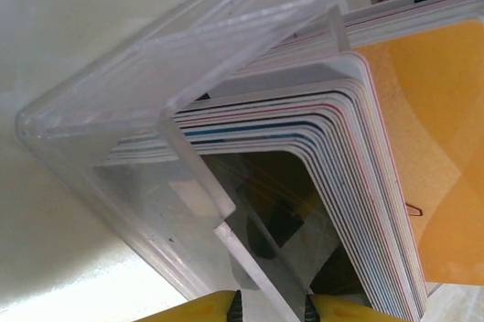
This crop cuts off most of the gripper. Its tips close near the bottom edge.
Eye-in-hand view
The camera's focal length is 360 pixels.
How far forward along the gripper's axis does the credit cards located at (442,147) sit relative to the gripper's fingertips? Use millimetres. 6 millimetres
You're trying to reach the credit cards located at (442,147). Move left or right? right
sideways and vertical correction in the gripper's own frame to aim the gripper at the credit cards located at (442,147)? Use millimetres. 37 millimetres to the right, then 43 millimetres up
